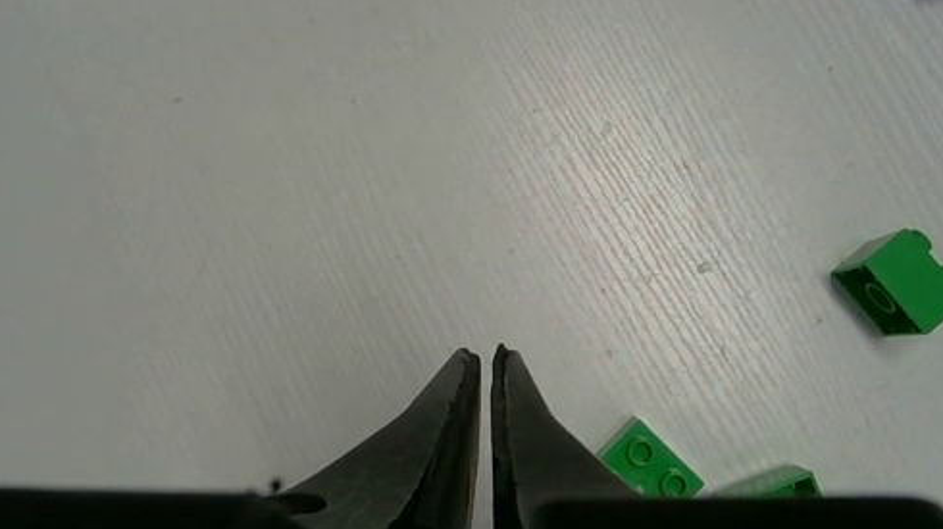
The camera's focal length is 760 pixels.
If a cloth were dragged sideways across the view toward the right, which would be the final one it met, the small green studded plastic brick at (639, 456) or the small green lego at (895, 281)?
The small green lego
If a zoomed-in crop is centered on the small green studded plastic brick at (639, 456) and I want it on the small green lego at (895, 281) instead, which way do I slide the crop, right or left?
Right
